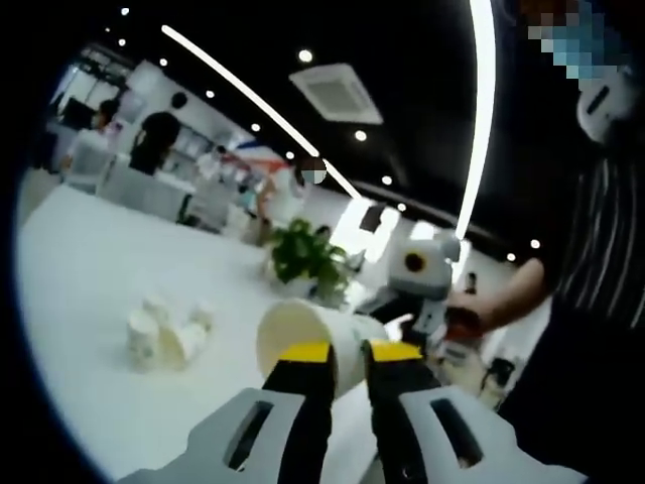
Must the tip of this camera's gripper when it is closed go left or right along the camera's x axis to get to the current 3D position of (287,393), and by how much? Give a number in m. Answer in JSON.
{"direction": "left", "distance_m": 0.019}

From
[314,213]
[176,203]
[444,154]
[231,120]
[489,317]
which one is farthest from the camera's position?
[314,213]

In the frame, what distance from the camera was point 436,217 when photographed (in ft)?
17.00

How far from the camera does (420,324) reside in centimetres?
20.0

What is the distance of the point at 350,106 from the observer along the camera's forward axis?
2.15 m

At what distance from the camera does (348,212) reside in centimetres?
601.0

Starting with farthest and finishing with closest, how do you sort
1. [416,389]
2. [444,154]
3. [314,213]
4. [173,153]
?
[314,213], [173,153], [444,154], [416,389]

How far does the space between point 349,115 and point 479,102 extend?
1.62m

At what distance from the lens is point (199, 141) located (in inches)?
139.46

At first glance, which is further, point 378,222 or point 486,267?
point 486,267

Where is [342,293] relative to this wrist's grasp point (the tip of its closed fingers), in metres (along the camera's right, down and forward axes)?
(-0.010, 0.144, 0.776)

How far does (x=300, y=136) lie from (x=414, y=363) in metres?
4.45

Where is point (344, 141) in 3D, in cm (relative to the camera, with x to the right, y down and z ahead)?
(-2.1, -209.5, 386.0)

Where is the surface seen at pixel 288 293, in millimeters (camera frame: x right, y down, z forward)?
(-232, 187, 847)

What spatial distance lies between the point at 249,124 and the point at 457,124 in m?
4.75

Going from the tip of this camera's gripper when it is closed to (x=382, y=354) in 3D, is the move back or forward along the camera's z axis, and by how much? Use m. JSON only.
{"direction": "back", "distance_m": 0.025}

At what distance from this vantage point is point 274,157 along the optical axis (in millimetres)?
5384

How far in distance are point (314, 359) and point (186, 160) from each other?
521.1cm

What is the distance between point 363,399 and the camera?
1.317ft

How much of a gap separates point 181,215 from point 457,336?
3019 mm

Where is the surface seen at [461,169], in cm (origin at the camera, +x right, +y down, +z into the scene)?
(184.0, -124.3, 289.2)

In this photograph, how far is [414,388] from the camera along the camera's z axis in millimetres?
67

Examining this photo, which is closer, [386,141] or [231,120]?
[386,141]

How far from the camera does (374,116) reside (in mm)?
2176

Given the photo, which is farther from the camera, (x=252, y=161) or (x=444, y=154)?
(x=252, y=161)

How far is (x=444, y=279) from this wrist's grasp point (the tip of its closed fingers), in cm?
15.2

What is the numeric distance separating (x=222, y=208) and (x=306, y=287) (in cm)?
201.2
